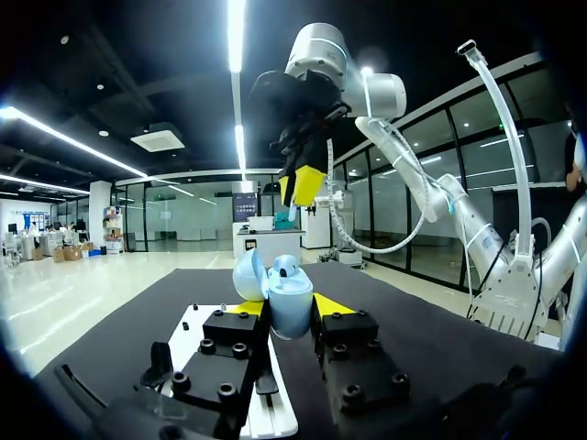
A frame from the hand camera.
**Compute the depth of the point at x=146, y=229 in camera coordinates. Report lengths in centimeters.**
410

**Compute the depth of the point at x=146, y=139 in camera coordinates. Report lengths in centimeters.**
226

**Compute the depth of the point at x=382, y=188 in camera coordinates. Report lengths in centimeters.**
323

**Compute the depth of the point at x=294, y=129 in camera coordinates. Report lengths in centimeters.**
22

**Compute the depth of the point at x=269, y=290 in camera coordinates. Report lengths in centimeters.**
10

